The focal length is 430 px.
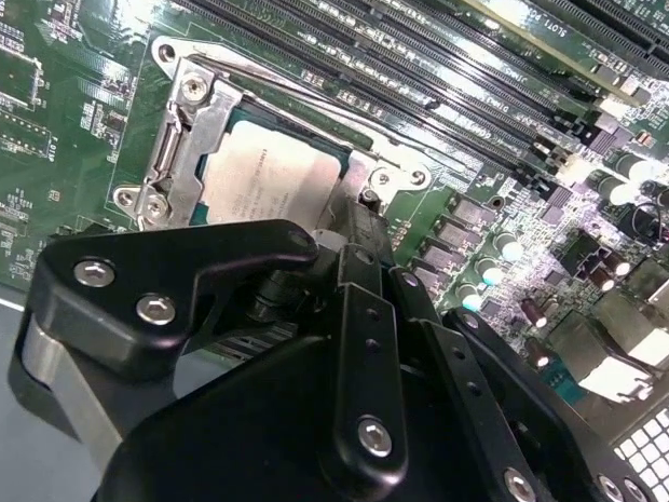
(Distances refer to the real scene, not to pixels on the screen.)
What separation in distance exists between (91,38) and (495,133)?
0.14 meters

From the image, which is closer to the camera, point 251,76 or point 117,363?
point 117,363

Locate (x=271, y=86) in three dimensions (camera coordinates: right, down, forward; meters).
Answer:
(-0.021, -0.054, 0.141)

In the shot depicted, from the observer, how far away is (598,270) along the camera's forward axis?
167 mm

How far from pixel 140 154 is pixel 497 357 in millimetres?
137

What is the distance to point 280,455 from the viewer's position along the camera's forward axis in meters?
0.06

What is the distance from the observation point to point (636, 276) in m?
0.17

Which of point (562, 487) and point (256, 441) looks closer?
point (256, 441)

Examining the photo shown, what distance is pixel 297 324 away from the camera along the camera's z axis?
0.12 m

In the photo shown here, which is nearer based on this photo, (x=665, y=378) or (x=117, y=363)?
(x=117, y=363)

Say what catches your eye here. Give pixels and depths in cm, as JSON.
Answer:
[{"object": "cpu", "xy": [269, 177], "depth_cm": 15.0}]

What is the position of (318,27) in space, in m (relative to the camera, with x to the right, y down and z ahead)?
(-0.005, -0.070, 0.133)

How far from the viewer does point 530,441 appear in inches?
3.95

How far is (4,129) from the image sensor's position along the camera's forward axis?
150 mm

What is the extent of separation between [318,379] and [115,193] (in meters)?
0.12

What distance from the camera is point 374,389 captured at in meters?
0.07

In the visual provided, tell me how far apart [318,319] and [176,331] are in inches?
1.68

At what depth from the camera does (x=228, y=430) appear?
0.207ft
